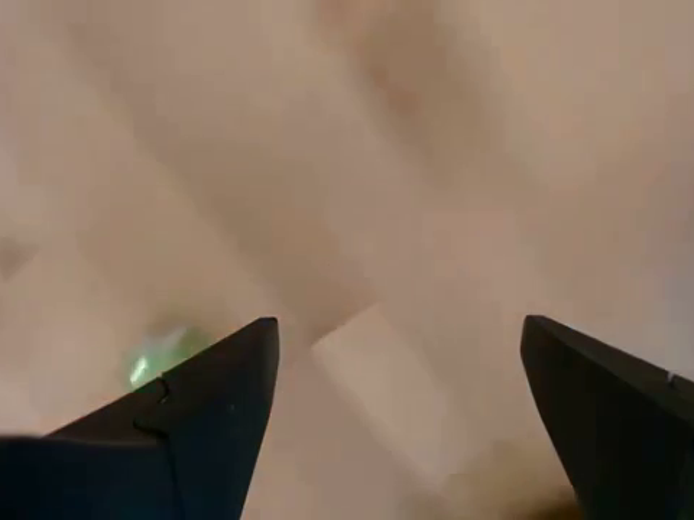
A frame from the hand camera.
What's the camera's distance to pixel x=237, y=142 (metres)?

0.206 m

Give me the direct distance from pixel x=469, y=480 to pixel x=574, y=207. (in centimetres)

16.0 cm

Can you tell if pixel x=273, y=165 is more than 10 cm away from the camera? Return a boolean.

True

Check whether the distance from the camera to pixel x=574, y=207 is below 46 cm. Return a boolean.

True

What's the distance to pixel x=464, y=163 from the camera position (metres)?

0.208 m

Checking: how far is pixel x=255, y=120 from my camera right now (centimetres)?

20.3 cm

